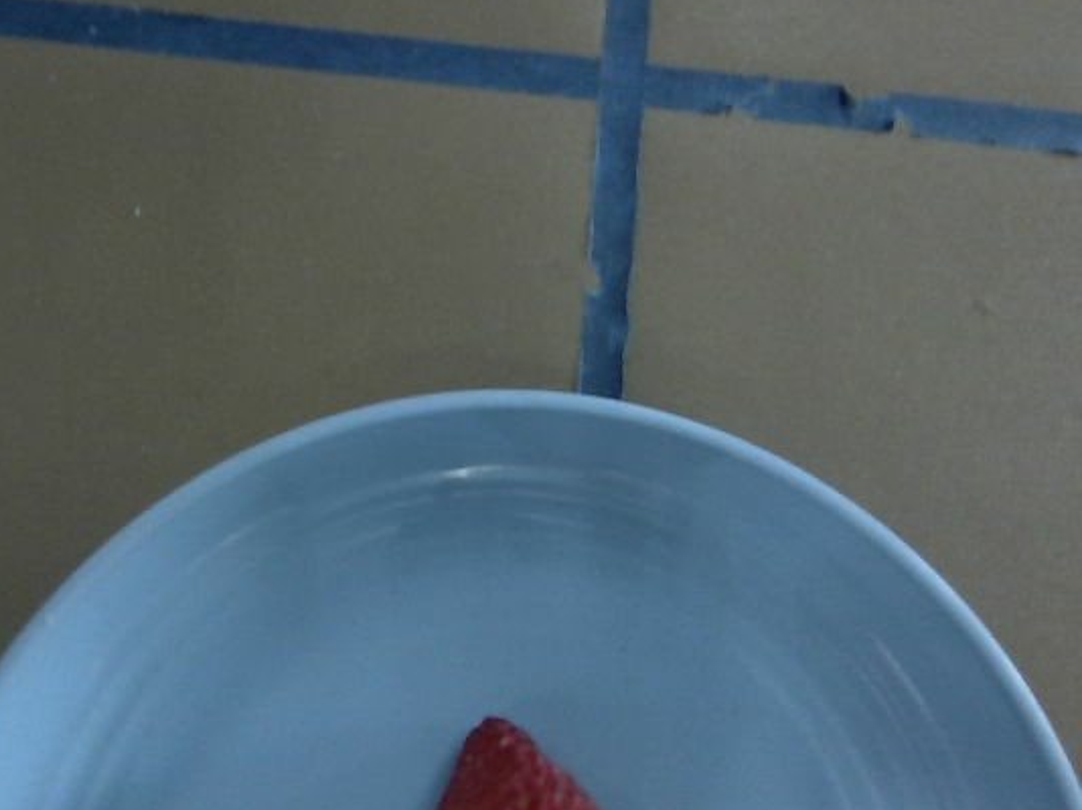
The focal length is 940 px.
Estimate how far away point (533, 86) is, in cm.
19.9
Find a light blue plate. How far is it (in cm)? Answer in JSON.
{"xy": [256, 685], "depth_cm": 17.3}
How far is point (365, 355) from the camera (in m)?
0.189
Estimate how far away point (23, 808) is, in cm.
16.1
